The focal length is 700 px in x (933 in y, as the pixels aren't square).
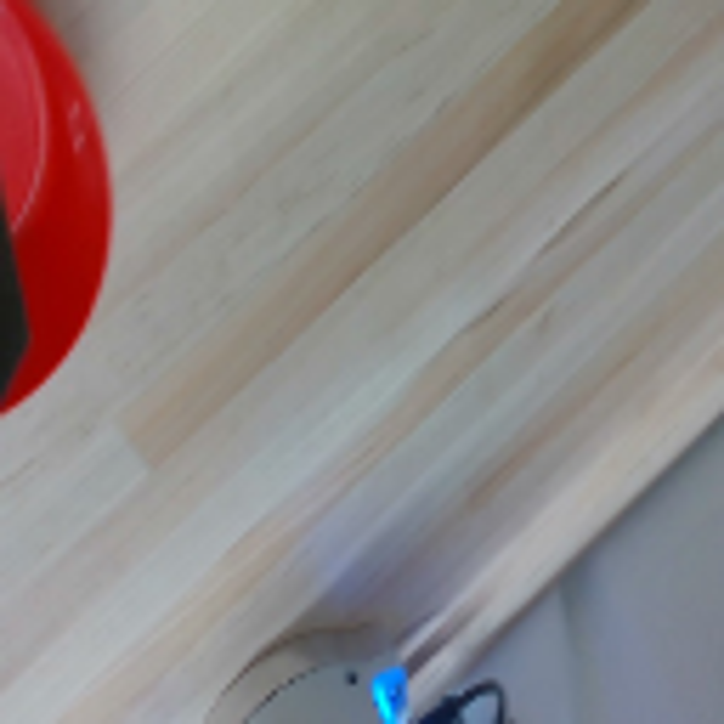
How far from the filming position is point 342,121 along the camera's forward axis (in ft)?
1.020

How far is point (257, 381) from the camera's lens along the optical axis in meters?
0.355

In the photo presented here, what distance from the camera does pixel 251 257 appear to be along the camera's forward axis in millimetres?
322

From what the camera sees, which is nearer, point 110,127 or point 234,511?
point 110,127

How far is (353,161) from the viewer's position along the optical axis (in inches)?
12.71

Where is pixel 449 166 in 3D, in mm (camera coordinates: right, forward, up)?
(43, 348, 72)

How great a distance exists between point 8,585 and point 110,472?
0.063 m

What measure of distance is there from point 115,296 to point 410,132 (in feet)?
0.473

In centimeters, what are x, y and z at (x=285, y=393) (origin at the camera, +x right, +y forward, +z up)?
(-4.1, 36.8, -1.3)

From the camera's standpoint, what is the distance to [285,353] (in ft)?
1.168

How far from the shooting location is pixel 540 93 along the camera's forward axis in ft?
1.155

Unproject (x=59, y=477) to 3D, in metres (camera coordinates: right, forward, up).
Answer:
(-0.140, 0.325, -0.041)

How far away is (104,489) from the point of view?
0.340m

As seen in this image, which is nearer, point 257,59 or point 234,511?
point 257,59

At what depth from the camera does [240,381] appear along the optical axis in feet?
1.148

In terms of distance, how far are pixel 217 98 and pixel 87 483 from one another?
0.498ft

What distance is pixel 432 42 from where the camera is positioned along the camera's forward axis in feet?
1.024

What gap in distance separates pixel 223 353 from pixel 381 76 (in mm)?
122

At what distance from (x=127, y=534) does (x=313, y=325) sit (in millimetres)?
124
